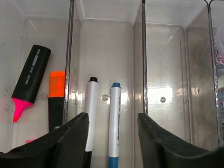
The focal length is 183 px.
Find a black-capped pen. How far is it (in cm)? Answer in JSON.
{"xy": [91, 104], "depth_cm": 22.8}
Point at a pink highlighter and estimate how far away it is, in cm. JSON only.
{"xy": [29, 82], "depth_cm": 22.0}
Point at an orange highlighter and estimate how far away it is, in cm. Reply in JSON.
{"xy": [56, 101], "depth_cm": 21.8}
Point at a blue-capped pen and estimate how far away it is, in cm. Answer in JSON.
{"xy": [114, 130], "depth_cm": 22.7}
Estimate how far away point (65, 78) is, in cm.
17.9
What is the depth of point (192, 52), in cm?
25.1
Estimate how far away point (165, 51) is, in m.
0.26
